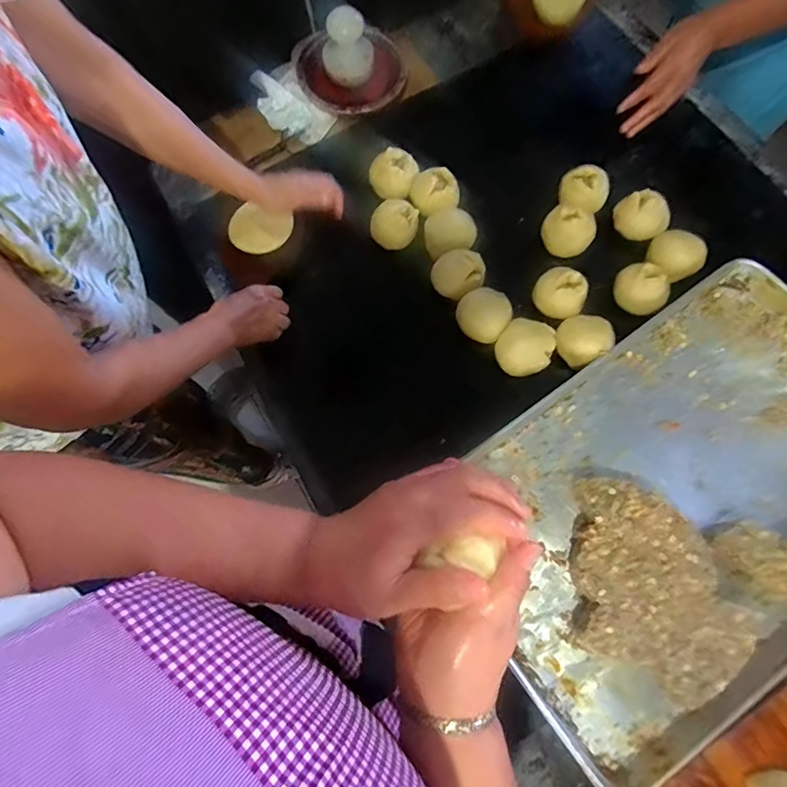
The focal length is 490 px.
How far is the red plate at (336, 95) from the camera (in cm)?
83.3
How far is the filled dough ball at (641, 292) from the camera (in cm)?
69.7
